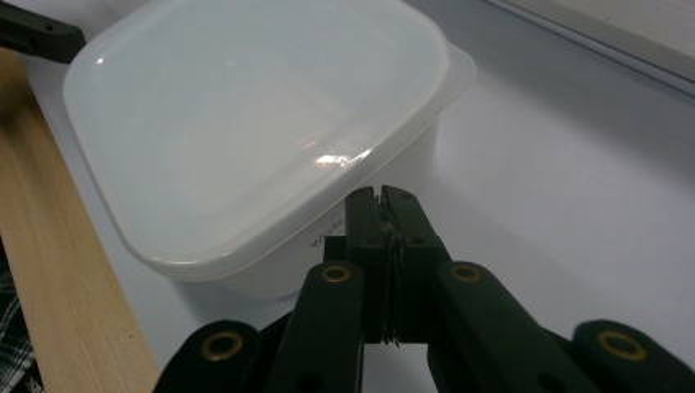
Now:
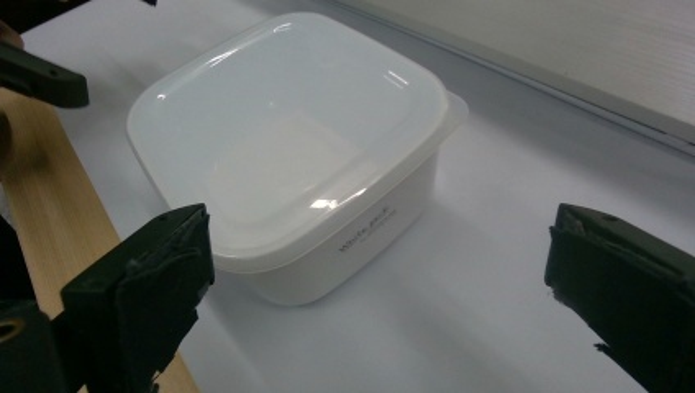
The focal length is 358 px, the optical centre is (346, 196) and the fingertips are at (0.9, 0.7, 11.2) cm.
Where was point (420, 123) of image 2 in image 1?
[413, 88]
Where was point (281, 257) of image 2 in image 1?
[233, 264]
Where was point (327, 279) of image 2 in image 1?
[302, 273]
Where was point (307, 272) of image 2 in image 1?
[277, 269]
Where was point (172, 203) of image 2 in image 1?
[113, 205]
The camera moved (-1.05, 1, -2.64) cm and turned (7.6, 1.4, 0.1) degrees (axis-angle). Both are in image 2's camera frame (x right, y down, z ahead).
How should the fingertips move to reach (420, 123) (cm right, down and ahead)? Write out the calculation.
In image 1: (413, 88)
Lens distortion: small
Corrected for the turn = (413, 88) rotated by (-7.6, -1.4, -0.1) degrees = (402, 138)
Disparity in x = 402 - 420 = -18 px
Pixels from centre = 402 - 346 = 56 px
Depth = (focal length * move right - pixels from centre * move ahead) / disparity = (358 * (-1.05) - 56 * (-2.64)) / (-18) = (-375.9 - (-147.84)) / (-18) = -228.06 / (-18) = 12.7 cm
Right of the camera = (x - centre x) * depth / focal length = (420 - 346) * 12.7 / 358 = 2.6 cm
Down from the camera = (y - centre y) * depth / focal length = (123 - 196) * 12.7 / 358 = -2.6 cm
From the fingertips = (right, down, depth) - fingertips = (2.6, -2.6, 12.7) - (0.9, 0.7, 11.2) = (1.7, -3.3, 1.5) cm
Would closing now pinch that exact spot? no
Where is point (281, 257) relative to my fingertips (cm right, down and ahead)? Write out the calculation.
In image 1: (233, 264)
Lens distortion: small
Corrected for the turn = (233, 264) rotated by (-7.6, -1.4, -0.1) degrees = (219, 316)
Disparity in x = 219 - 281 = -62 px
Pixels from centre = 219 - 346 = -127 px
Depth = (focal length * move right - pixels from centre * move ahead) / disparity = (358 * (-1.05) - (-127) * (-2.64)) / (-62) = (-375.9 - 335.28) / (-62) = -711.18 / (-62) = 11.5 cm
Right of the camera = (x - centre x) * depth / focal length = (281 - 346) * 11.5 / 358 = -2.1 cm
Down from the camera = (y - centre y) * depth / focal length = (257 - 196) * 11.5 / 358 = 2.0 cm
From the fingertips = (right, down, depth) - fingertips = (-2.1, 2.0, 11.5) - (0.9, 0.7, 11.2) = (-3.0, 1.3, 0.3) cm
Would closing now pinch that exact spot? maybe
